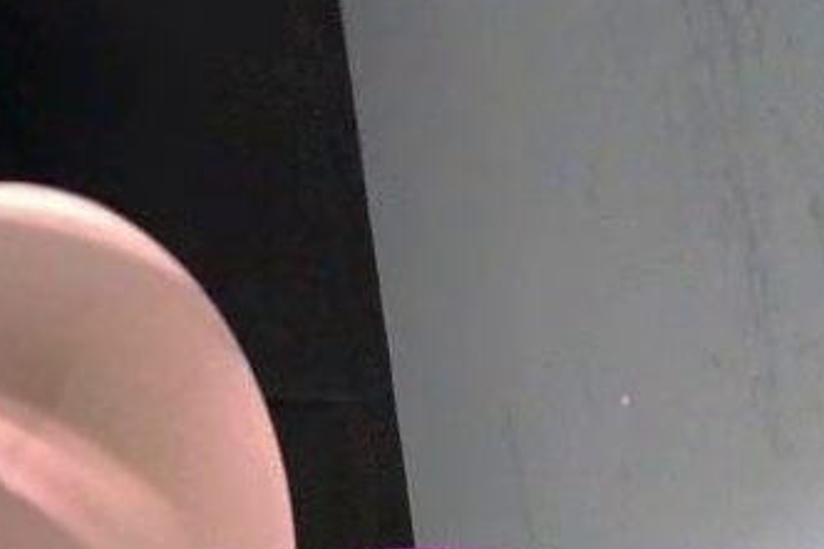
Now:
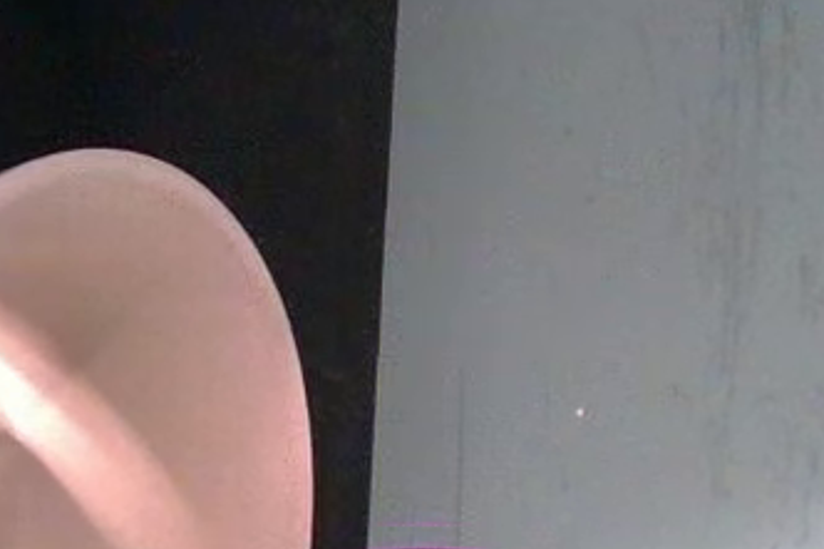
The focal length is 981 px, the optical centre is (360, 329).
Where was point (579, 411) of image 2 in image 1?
[624, 399]
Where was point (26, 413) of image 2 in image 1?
[8, 461]
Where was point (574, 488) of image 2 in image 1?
[636, 476]
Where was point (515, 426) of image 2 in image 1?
[564, 426]
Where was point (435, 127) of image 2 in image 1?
[428, 155]
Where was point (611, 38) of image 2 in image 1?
[578, 31]
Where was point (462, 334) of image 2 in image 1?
[495, 347]
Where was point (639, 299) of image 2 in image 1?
[659, 276]
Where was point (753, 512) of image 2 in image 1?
[820, 464]
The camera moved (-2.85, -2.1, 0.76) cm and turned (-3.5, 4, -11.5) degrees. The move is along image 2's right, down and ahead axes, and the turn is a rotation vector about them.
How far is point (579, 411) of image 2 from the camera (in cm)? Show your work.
Match in image 1: (624, 399)
Lens distortion: small
Without the rotation = (624, 399) rotated by (3.5, -4, 11.5) degrees = (539, 382)
Disparity in x = 539 - 579 = -40 px
Pixels from centre = 539 - 360 = 179 px
Depth = (focal length * move right - pixels from centre * move ahead) / disparity = (981 * (-2.85) - 179 * 0.76) / (-40) = (-2795.85 - 136.04) / (-40) = -2931.89 / (-40) = 73.3 cm
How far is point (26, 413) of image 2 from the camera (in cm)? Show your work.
Match in image 1: (8, 461)
Lens distortion: small
Without the rotation = (8, 461) rotated by (3.5, -4, 11.5) degrees = (-83, 322)
Disparity in x = -83 - 26 = -109 px
Pixels from centre = -83 - 360 = -443 px
Depth = (focal length * move right - pixels from centre * move ahead) / disparity = (981 * (-2.85) - (-443) * 0.76) / (-109) = (-2795.85 - (-336.68)) / (-109) = -2459.17 / (-109) = 22.6 cm
